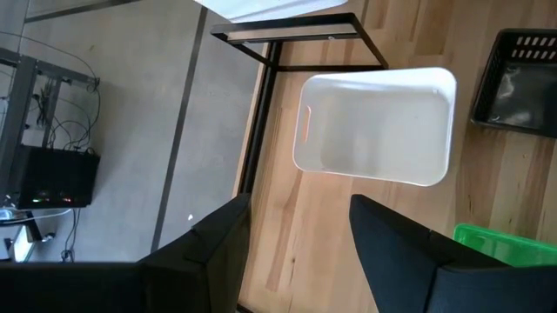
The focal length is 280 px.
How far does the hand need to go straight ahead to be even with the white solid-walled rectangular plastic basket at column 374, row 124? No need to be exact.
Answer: The white solid-walled rectangular plastic basket at column 374, row 124: 33 cm.
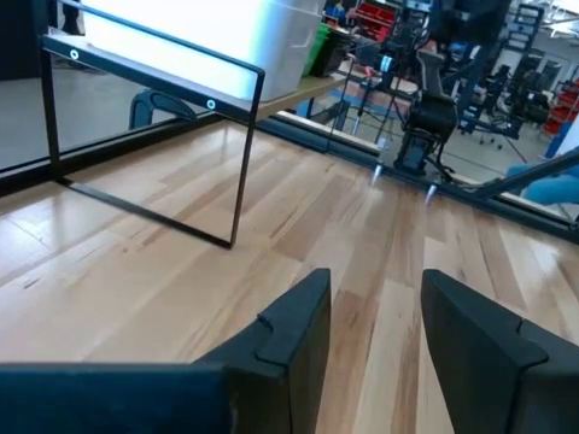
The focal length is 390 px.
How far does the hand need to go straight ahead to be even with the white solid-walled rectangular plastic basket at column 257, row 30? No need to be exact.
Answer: The white solid-walled rectangular plastic basket at column 257, row 30: 25 cm.
